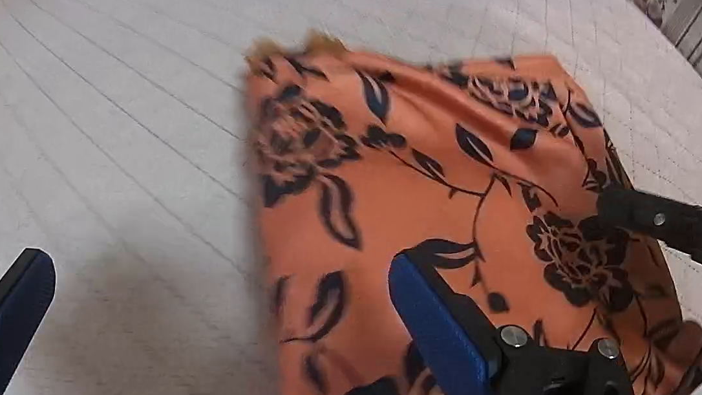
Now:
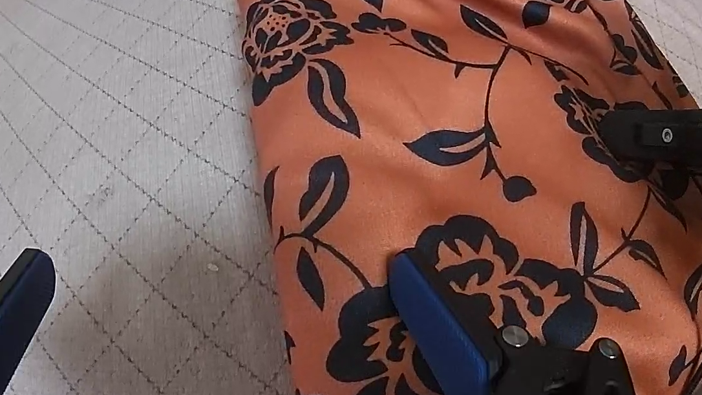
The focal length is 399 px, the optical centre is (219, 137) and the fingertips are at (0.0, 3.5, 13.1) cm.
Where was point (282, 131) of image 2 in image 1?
[292, 241]
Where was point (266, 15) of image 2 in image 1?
[280, 116]
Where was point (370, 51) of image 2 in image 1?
[375, 169]
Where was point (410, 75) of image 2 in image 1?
[409, 195]
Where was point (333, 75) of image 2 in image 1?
[342, 192]
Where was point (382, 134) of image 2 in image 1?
[382, 250]
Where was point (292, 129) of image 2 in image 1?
[302, 241]
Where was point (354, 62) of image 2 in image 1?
[361, 179]
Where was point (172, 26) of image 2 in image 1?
[174, 90]
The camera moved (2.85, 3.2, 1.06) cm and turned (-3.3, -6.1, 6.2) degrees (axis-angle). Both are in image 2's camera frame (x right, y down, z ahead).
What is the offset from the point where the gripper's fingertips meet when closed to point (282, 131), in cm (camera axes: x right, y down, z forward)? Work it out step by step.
Same point in image 1: (292, 241)
Lens distortion: small
With the camera's turn undone = (292, 241) rotated by (3.3, 6.1, -6.2) degrees = (345, 208)
Parallax in y = 208 − 131 = 77 px
Pixels from centre = 208 − 137 = 71 px
Depth = (focal length × move down − pixels from centre × move ahead) / parallax = (399 × 3.2 − 71 × 1.06) / 77 = (1276.8 − 75.26) / 77 = 1201.54 / 77 = 15.6 cm
Right of the camera = (x − centre x) × depth / focal length = (282 − 219) × 15.6 / 399 = 2.5 cm
Down from the camera = (y − centre y) × depth / focal length = (131 − 137) × 15.6 / 399 = -0.2 cm
Offset = (right, down, depth) − fingertips = (2.5, -0.2, 15.6) − (0.0, 3.5, 13.1) = (2.5, -3.7, 2.5) cm
Between the fingers? no
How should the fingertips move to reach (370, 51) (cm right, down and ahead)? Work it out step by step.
Same point in image 1: (375, 169)
Lens distortion: too large to triangulate
Estimated depth ≈ 14.9 cm
Right of the camera ≈ 6.1 cm
Down from the camera ≈ -3.5 cm
Offset = (right, down, depth) − fingertips = (6.1, -3.5, 14.9) − (0.0, 3.5, 13.1) = (6.1, -7.0, 1.8) cm
Between the fingers? no
